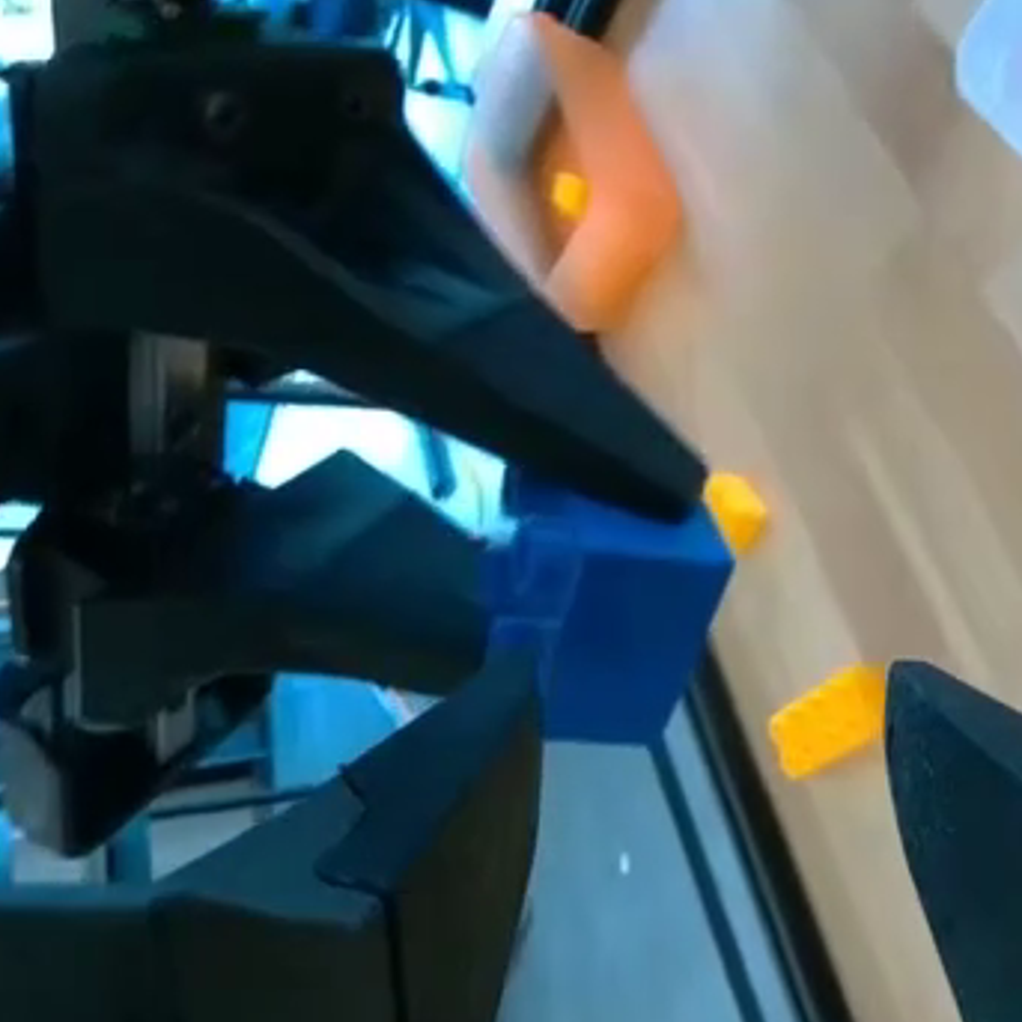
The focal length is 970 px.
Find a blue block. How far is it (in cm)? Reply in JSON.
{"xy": [654, 567], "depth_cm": 12.1}
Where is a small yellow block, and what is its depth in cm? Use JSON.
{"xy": [832, 722], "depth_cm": 45.2}
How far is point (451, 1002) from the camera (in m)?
0.071
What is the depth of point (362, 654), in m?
0.151
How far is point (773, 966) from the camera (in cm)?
50.9
